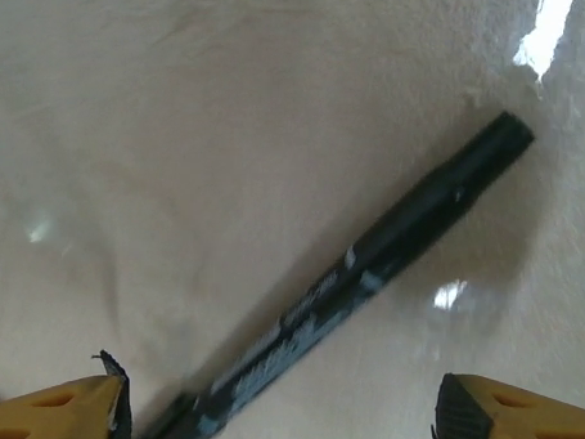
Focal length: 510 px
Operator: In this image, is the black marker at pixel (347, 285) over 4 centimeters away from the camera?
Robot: Yes
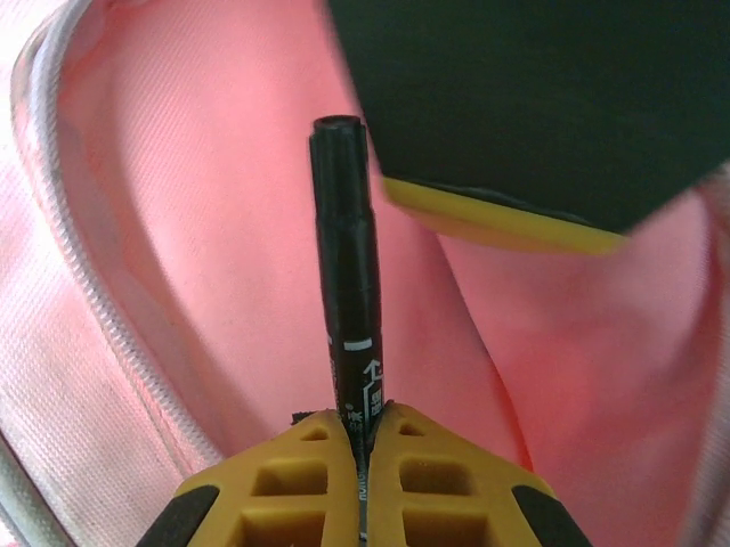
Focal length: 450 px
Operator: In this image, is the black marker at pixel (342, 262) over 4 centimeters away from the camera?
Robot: Yes
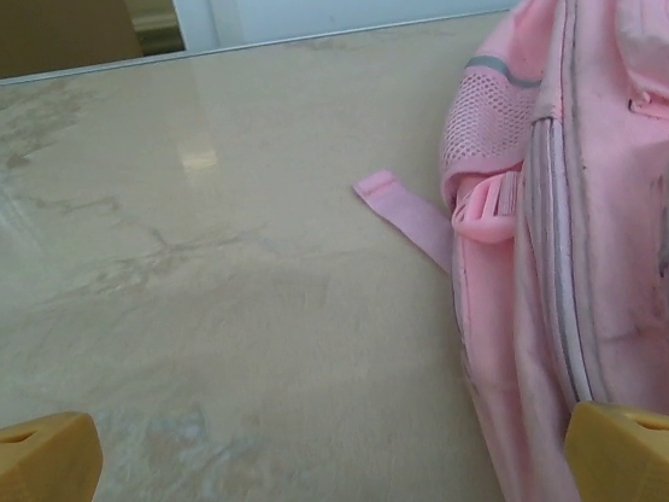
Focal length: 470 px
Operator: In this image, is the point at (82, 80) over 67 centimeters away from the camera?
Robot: No
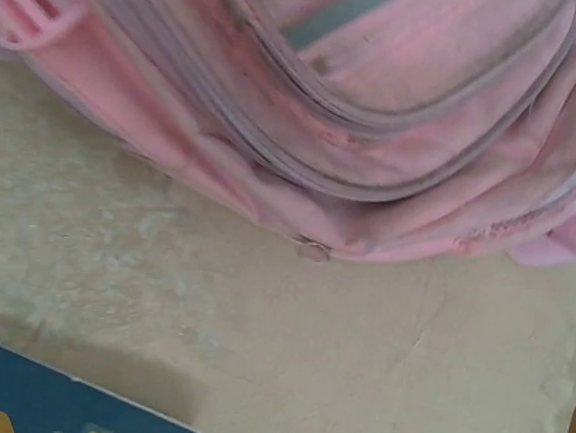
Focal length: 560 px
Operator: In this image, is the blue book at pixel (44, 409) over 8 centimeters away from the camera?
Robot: Yes
